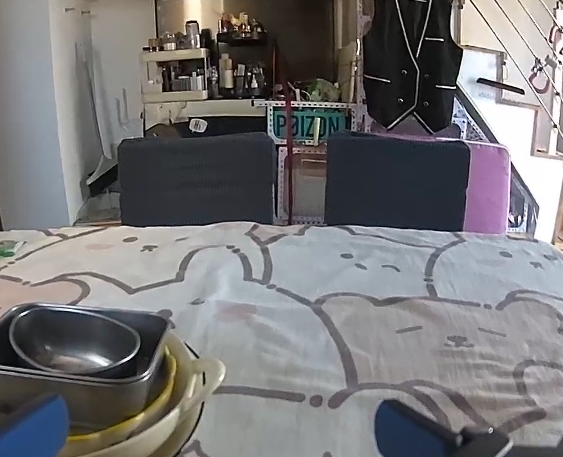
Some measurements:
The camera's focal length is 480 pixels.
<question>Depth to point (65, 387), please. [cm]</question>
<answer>Around 25.6 cm.</answer>
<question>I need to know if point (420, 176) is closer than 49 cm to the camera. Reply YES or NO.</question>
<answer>NO.</answer>
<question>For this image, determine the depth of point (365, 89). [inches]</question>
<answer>Around 82.7 in.</answer>
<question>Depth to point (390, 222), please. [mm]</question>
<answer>Around 1269 mm.</answer>
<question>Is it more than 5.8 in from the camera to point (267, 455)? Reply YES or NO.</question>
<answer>YES.</answer>
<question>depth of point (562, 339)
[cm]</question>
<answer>Around 48.8 cm.</answer>
